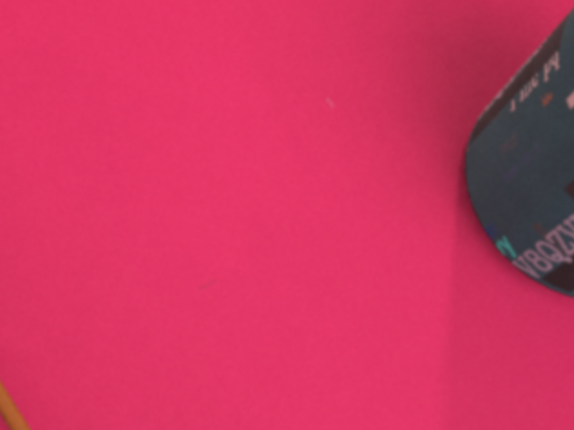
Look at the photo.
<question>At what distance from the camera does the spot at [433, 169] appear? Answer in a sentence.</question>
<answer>The scene depth at the spot at [433, 169] is 313 millimeters.</answer>
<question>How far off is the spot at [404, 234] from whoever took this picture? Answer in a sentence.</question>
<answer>The spot at [404, 234] is at a depth of 302 millimeters.</answer>
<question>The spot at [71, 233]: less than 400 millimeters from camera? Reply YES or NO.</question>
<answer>YES</answer>
